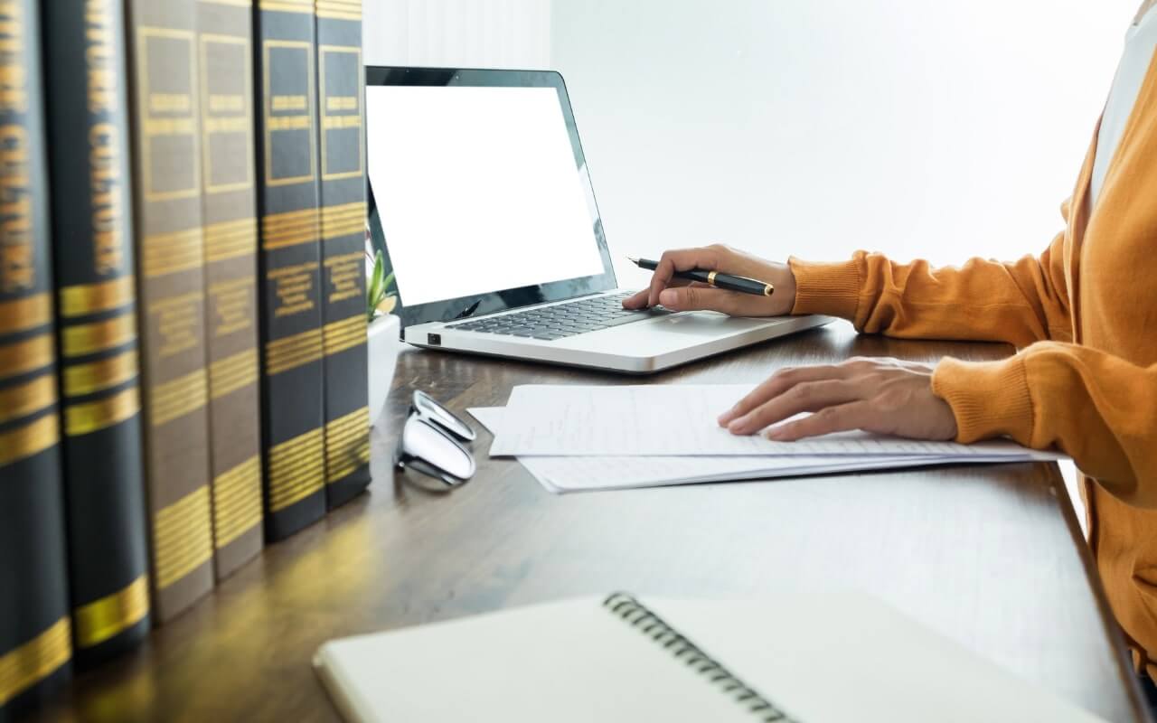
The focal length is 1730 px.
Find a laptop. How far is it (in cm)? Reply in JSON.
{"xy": [512, 230], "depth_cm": 158.8}
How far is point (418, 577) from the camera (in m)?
0.972
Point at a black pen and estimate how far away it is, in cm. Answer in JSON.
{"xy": [714, 279], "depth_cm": 149.8}
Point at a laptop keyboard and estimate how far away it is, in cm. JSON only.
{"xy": [560, 319], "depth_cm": 148.2}
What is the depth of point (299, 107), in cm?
95.5
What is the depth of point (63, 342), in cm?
84.8
